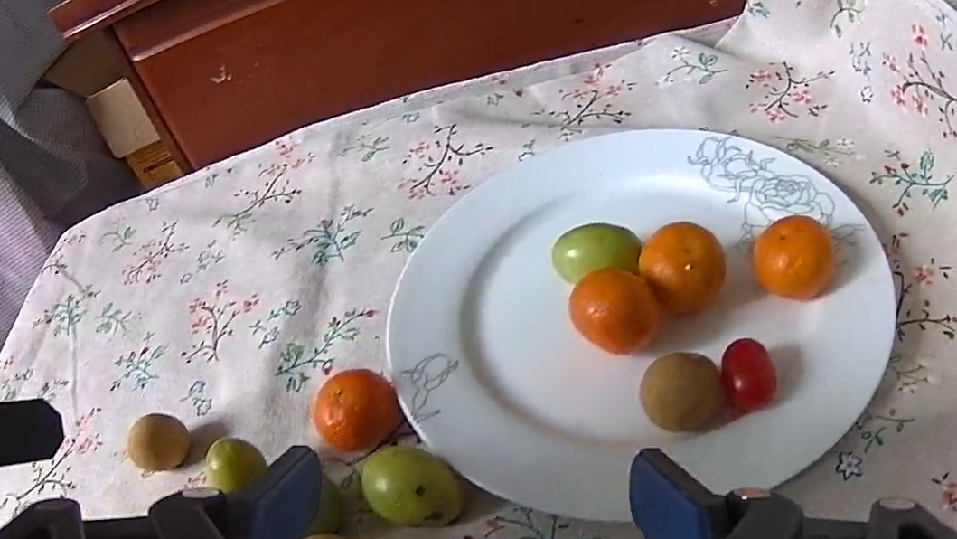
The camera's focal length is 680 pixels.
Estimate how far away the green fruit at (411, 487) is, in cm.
23.0
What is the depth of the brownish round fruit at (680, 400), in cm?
22.7
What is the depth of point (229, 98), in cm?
42.1
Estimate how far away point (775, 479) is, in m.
0.19
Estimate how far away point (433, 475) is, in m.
0.22
